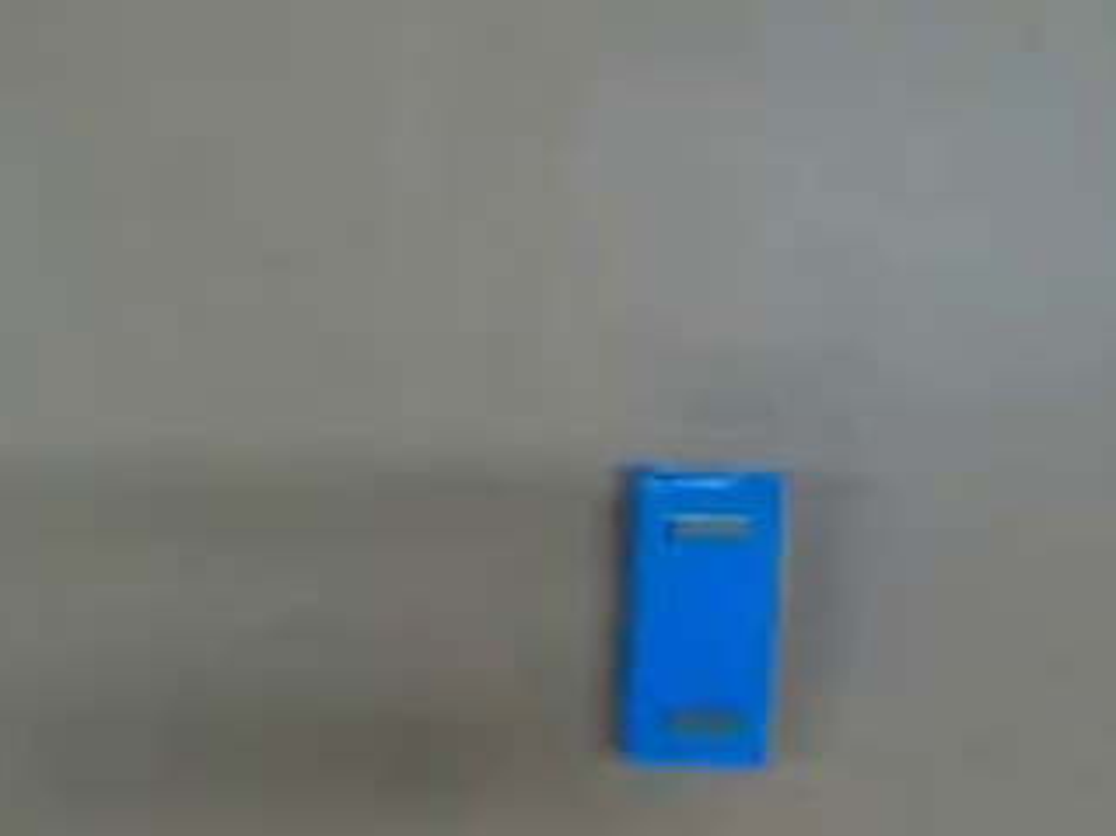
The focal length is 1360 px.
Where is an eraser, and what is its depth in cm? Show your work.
Position in the image: (701, 617)
Opposite edges: (689, 767), (706, 466)
Apparent span = sqrt((706 - 689)^2 + (767 - 466)^2) = 301 px
Actual span: about 10.9 cm
Distance = focal length * actual span / apparent span = 1360 * 10.9 / 301 = 49.2 cm
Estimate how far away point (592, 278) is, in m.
0.492
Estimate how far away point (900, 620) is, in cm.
51.1
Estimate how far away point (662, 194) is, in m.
0.485
